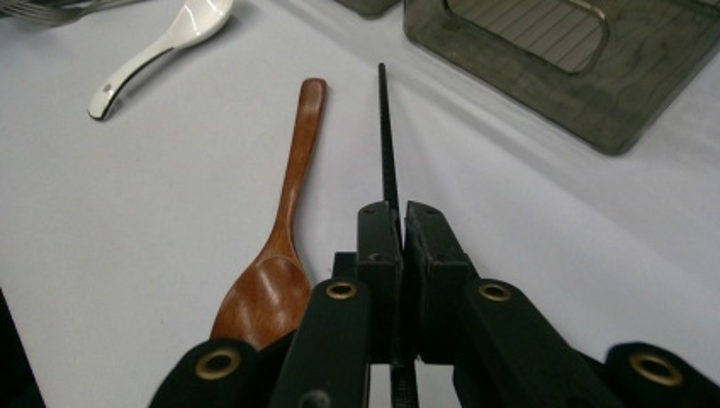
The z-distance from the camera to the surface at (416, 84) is 21.8 centimeters.
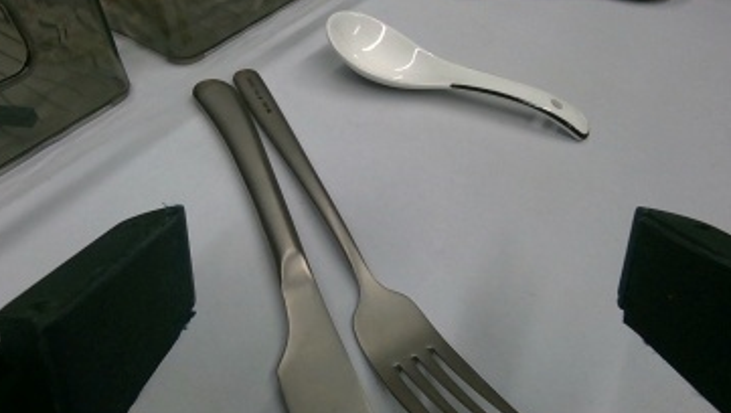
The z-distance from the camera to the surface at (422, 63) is 21.5 centimeters.
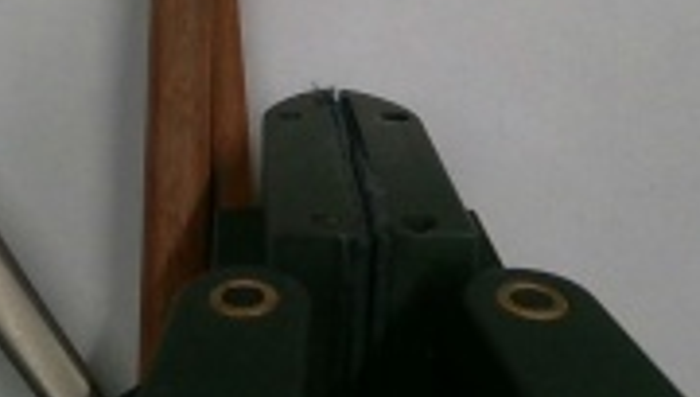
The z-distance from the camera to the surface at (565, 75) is 12.5 centimeters.
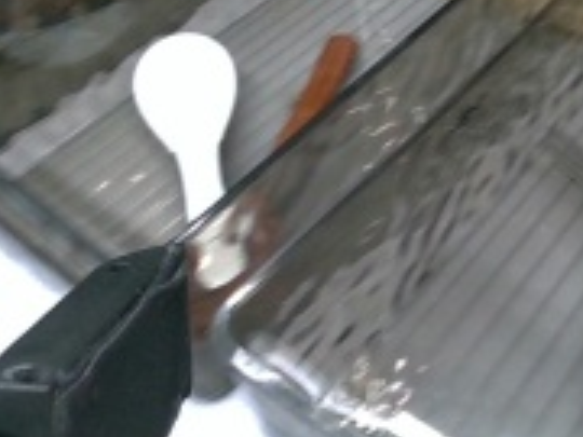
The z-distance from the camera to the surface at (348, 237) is 18.7 centimeters.
